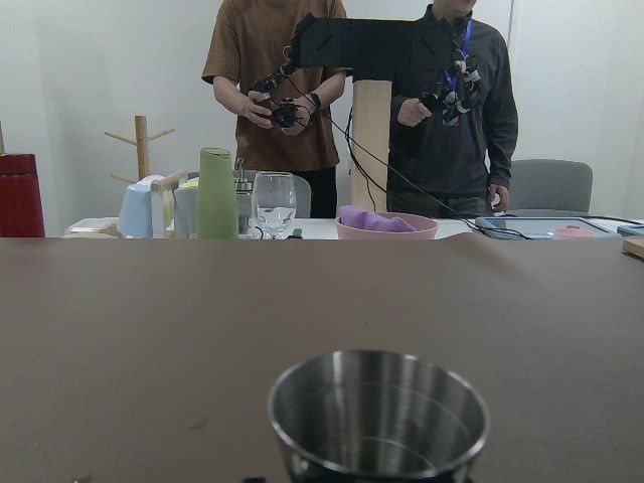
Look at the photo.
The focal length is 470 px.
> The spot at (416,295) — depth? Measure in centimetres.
49.4 centimetres
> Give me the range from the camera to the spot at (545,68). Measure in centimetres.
256.0 centimetres
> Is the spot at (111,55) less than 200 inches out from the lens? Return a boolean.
true
